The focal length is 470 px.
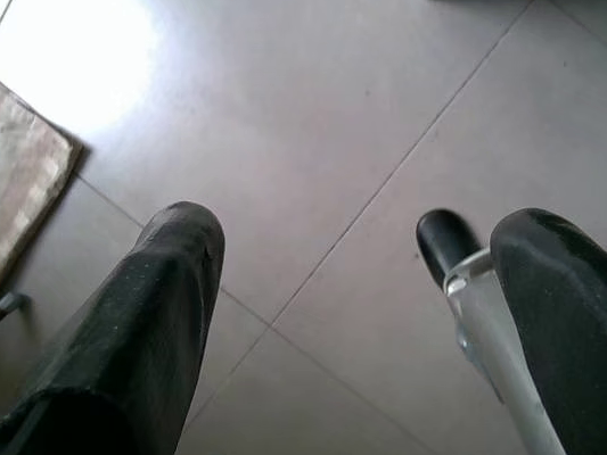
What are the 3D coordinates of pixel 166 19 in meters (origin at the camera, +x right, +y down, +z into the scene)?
(-0.188, -0.286, 0.635)

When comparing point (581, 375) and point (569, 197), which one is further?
point (569, 197)

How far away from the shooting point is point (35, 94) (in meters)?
0.690

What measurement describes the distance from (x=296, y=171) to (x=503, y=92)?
0.963ft

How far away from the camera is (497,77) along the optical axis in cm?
57.6

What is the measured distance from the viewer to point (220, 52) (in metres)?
0.629

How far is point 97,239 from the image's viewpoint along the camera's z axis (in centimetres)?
71.8

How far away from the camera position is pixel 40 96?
68.9 cm

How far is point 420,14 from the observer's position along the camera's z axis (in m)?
0.576

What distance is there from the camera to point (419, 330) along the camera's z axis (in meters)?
0.658

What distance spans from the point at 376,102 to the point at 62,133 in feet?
1.510

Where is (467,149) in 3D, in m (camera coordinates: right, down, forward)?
(0.218, -0.104, 0.600)

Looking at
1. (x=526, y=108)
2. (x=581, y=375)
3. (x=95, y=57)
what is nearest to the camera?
(x=581, y=375)

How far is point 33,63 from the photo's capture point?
2.237 ft

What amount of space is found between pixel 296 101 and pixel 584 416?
59.5cm

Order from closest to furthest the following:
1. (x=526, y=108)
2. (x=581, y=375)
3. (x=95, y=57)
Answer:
(x=581, y=375) → (x=526, y=108) → (x=95, y=57)

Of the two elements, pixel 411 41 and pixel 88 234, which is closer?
pixel 411 41

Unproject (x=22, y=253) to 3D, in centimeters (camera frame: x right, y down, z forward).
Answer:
(-43.9, 4.0, 74.4)

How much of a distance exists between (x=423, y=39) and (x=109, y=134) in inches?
18.11

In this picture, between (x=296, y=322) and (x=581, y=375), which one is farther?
(x=296, y=322)

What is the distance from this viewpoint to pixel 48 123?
69.1 cm

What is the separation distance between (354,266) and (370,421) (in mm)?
245

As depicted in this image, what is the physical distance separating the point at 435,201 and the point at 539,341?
1.840ft
